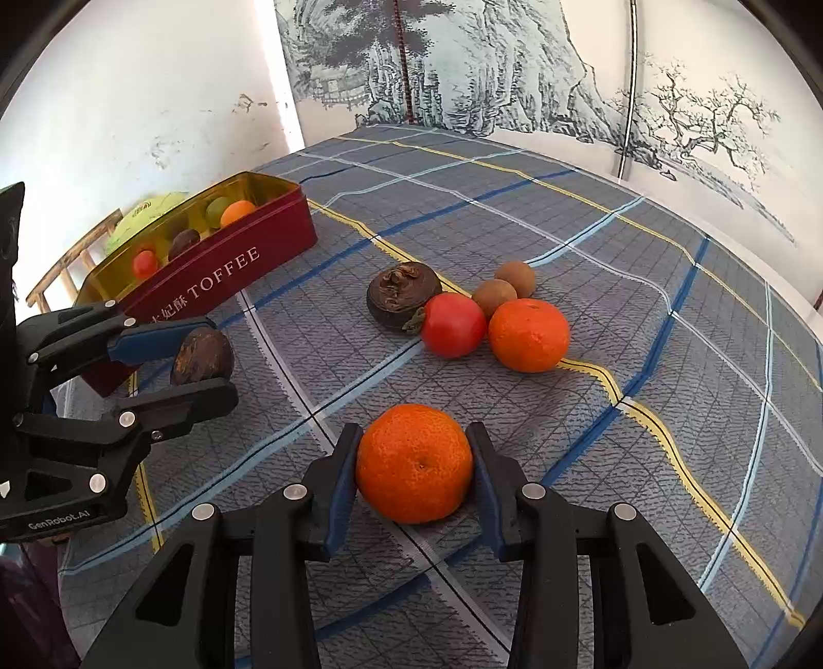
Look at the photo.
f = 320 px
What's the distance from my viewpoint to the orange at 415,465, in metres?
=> 0.090 metres.
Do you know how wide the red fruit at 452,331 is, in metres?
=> 0.028 metres.
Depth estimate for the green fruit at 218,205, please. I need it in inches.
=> 10.9 inches.
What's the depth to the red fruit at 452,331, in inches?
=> 5.5 inches.
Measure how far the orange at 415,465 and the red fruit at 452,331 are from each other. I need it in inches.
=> 2.7 inches.
